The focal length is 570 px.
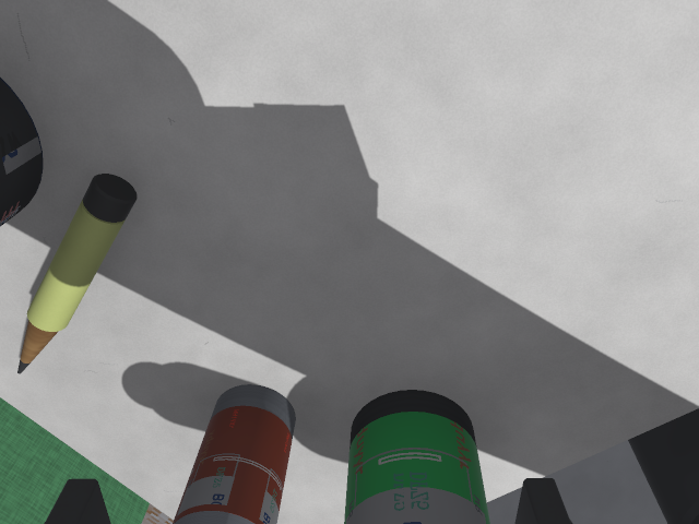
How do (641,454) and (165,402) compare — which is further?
(641,454)

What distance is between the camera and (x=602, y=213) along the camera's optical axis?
23.1cm

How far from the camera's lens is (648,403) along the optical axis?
279 mm

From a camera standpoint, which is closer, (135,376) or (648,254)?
(648,254)

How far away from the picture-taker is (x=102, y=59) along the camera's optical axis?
0.212 metres

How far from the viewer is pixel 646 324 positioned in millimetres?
257

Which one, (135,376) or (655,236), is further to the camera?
(135,376)

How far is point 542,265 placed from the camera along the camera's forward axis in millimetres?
245

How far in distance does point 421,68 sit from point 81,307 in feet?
0.615

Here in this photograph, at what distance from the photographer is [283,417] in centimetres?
28.0

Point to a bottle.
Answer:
[240,460]

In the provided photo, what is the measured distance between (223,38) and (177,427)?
0.659 ft

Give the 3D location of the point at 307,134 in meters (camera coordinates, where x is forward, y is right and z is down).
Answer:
(0.222, -0.016, -0.049)

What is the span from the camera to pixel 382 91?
0.212 metres

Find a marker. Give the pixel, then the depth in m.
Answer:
(76, 261), 0.236 m

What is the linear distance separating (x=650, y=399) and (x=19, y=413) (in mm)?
562

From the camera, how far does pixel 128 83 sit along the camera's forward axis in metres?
0.216

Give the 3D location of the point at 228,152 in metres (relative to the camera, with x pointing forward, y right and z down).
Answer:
(0.227, -0.048, -0.043)

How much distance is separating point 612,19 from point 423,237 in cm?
10.4
